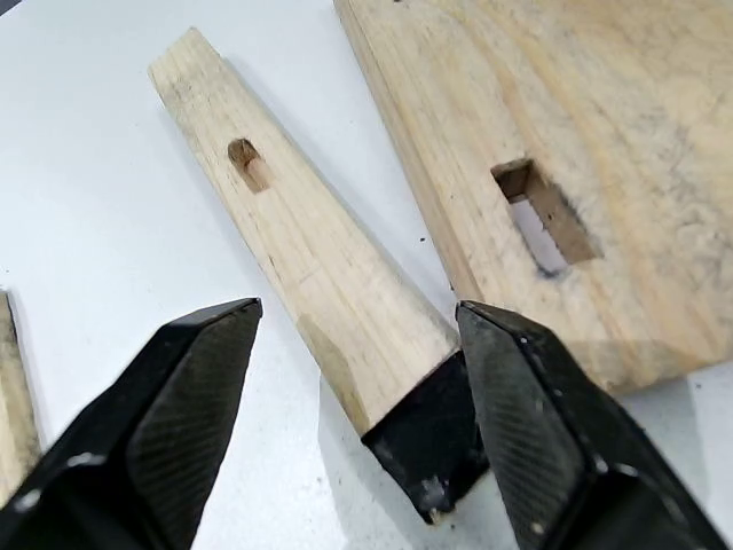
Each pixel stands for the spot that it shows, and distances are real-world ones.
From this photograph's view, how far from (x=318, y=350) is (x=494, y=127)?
96 millimetres

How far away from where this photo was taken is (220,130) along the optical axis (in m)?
0.159

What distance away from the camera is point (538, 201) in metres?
0.116

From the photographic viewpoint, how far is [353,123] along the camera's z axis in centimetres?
16.3

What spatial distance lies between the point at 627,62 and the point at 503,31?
0.046m

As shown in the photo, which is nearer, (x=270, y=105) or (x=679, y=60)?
(x=679, y=60)

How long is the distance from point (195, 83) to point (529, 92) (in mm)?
158

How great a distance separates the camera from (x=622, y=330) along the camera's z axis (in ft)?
0.300

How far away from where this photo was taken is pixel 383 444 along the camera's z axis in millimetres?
100

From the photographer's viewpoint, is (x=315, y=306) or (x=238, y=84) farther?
(x=238, y=84)

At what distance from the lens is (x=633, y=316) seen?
0.301 feet

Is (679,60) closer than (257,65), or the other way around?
(679,60)

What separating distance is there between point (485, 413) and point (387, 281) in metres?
0.050

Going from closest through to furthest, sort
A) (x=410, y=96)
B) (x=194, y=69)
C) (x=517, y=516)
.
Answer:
(x=517, y=516)
(x=410, y=96)
(x=194, y=69)

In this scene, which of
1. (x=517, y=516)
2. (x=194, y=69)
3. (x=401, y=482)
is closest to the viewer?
(x=517, y=516)

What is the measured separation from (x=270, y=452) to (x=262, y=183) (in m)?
0.102

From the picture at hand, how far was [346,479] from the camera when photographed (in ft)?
0.351

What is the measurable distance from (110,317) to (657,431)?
0.198m

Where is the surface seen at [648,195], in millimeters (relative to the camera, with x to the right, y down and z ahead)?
(81, -28, 100)

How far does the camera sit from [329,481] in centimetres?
10.8

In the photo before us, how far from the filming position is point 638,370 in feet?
0.293

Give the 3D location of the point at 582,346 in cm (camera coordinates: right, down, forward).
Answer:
(5.7, 1.4, 9.2)

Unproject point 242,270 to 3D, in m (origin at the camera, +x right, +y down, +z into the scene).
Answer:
(-0.051, -0.009, 0.142)
